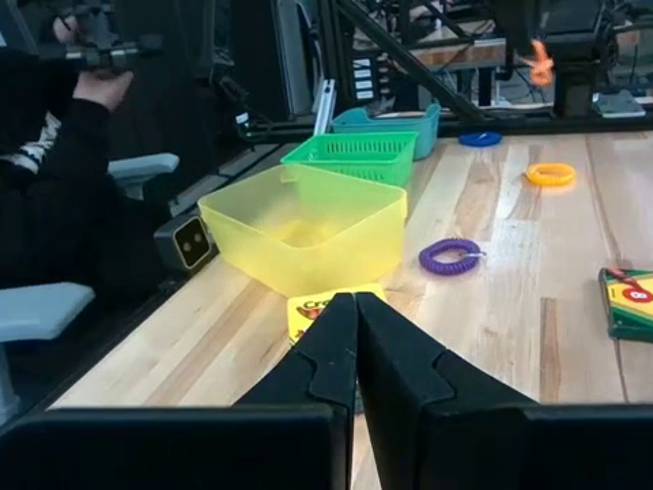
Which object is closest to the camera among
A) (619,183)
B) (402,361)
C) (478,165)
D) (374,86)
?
(402,361)

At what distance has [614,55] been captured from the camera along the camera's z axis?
604 mm

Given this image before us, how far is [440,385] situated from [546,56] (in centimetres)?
68.5

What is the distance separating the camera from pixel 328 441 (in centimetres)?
3.3

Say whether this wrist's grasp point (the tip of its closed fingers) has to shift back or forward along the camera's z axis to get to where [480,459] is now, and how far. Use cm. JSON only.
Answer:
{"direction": "back", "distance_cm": 6.4}

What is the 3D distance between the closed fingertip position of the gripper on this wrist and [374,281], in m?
0.286

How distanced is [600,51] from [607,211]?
0.284 meters

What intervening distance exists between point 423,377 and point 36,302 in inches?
18.26

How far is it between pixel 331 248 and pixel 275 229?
169mm

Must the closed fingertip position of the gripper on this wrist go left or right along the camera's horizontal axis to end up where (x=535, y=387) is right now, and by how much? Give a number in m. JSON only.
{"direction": "right", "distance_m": 0.118}

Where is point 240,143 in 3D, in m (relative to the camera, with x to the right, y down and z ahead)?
(-0.175, -0.205, 0.886)

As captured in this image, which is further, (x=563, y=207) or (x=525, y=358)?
(x=563, y=207)

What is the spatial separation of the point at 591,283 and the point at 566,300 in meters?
0.032

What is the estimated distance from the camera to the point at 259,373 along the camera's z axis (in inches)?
12.30

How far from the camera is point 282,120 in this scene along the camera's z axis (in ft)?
3.074

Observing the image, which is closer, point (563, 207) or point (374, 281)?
point (374, 281)

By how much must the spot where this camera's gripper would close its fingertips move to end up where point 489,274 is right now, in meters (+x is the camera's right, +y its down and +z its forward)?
(0.129, 0.007, 0.267)

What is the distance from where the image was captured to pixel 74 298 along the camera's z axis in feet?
1.367

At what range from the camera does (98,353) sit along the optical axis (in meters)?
0.357

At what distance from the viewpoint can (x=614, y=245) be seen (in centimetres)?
38.4

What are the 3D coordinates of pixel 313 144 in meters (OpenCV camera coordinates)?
(-0.018, -0.140, 0.615)

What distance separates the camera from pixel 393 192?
393mm

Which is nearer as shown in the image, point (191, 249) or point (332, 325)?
point (332, 325)

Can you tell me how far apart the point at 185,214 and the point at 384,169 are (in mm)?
222

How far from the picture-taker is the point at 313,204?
493 mm

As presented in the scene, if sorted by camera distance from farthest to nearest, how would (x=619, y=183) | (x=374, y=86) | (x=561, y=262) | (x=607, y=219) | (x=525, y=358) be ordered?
(x=374, y=86) > (x=619, y=183) > (x=607, y=219) > (x=561, y=262) > (x=525, y=358)

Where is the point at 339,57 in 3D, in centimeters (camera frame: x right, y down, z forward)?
(2.1, -30.4, 71.5)
